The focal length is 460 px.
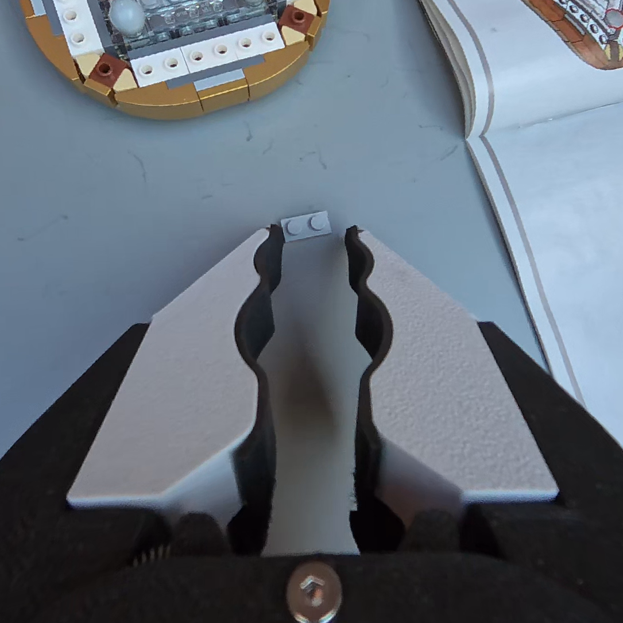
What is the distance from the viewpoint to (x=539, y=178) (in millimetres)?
165

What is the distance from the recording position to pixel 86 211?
0.497ft

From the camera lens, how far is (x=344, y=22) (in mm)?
166

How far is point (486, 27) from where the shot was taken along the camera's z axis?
0.498ft

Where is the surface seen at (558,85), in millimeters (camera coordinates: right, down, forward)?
(89, -82, 156)

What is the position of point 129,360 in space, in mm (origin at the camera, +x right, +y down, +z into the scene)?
(-33, 8, 88)

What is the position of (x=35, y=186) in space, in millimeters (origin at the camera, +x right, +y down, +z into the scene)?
(-90, -42, 151)

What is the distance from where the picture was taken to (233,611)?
52 mm

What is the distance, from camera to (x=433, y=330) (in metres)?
0.093

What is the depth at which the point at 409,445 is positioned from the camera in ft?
0.236

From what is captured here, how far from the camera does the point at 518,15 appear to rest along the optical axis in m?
0.154

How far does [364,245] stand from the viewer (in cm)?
11.9

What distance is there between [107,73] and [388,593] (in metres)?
0.151
